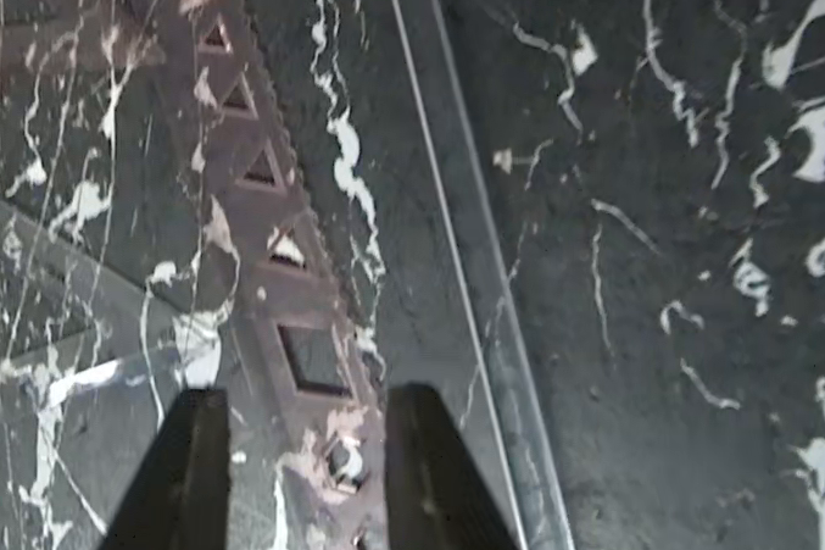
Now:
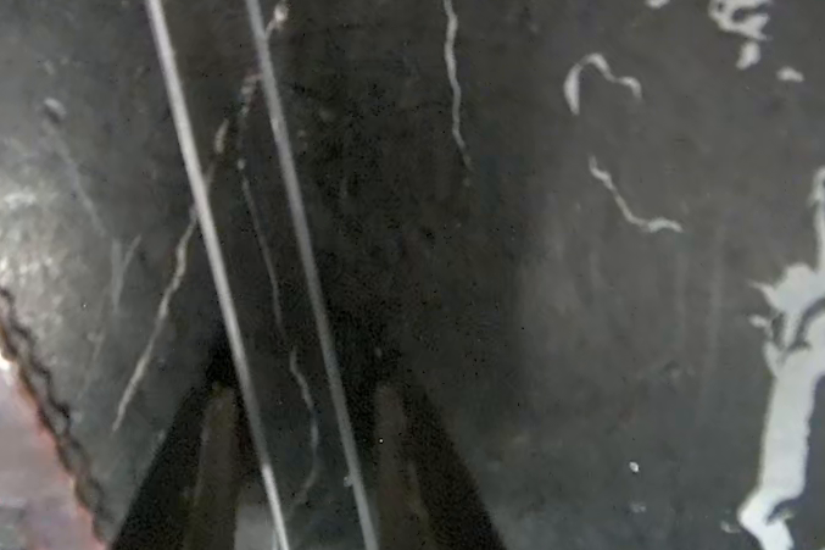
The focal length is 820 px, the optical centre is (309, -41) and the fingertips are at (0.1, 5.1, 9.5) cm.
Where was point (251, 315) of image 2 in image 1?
[507, 428]
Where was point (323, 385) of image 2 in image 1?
[545, 473]
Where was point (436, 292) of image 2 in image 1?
[601, 428]
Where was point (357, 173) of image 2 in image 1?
[554, 356]
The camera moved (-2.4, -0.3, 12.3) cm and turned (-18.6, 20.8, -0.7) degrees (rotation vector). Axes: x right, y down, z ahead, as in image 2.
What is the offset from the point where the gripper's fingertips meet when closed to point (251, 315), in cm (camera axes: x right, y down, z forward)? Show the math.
Same point in image 1: (507, 428)
Lens distortion: small, but non-square pixels can throw off triangulation
Depth by eye ≈ 9.6 cm
Right of the camera ≈ -0.7 cm
Down from the camera ≈ 3.9 cm
From the fingertips = (right, down, depth) - fingertips = (-0.7, 3.9, 9.6) - (0.1, 5.1, 9.5) = (-0.8, -1.2, 0.1) cm
Between the fingers? maybe
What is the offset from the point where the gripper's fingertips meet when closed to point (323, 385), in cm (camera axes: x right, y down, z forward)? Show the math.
Same point in image 1: (545, 473)
Lens distortion: small, but non-square pixels can throw off triangulation
Depth by eye ≈ 9.8 cm
Right of the camera ≈ 0.2 cm
Down from the camera ≈ 4.8 cm
From the fingertips = (right, down, depth) - fingertips = (0.2, 4.8, 9.8) - (0.1, 5.1, 9.5) = (0.1, -0.3, 0.3) cm
Between the fingers? yes
